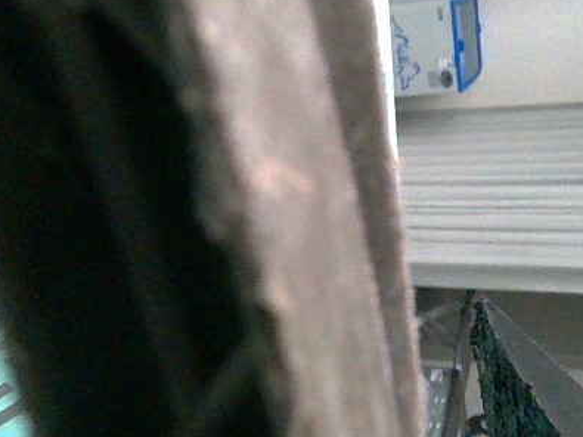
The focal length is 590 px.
the spot at <533, 375> depth from viewpoint = 7.6 cm
the spot at <505, 337> depth from viewpoint = 8.7 cm
the spot at <529, 363> depth from viewpoint = 7.8 cm
the spot at <576, 391> depth from viewpoint = 7.2 cm
